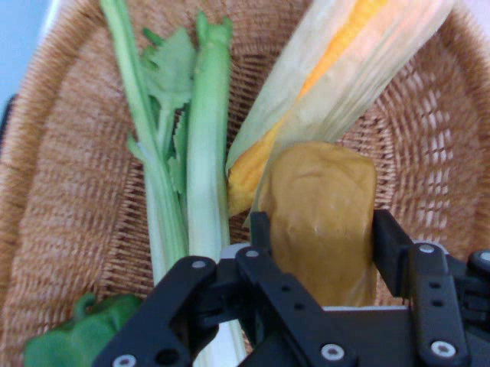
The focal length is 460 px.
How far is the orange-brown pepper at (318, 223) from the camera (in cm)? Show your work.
Real size ≈ 3.9 cm
Edges: (270, 224), (371, 223)
Apparent size = √((371 − 270)² + (224 − 223)²) = 101 px
Distance from the camera = focal length × real size / apparent size = 460 × 3.9 / 101 = 17.8 cm
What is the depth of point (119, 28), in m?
0.265
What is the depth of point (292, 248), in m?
0.180
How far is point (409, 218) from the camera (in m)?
0.280
